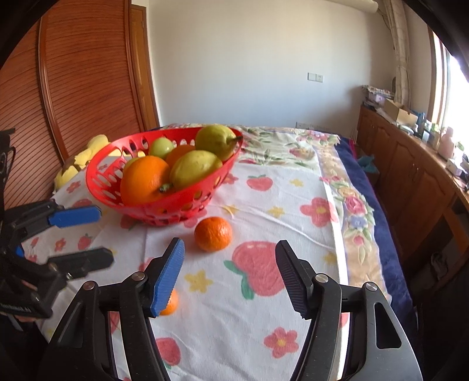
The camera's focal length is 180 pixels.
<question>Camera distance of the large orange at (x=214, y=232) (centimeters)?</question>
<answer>19.8 centimeters</answer>
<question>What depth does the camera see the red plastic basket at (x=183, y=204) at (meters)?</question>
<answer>0.191 meters</answer>
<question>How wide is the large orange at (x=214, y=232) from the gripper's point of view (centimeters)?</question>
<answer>4.5 centimeters</answer>
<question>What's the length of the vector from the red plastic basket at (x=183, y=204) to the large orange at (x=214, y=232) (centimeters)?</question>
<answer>4.6 centimeters</answer>
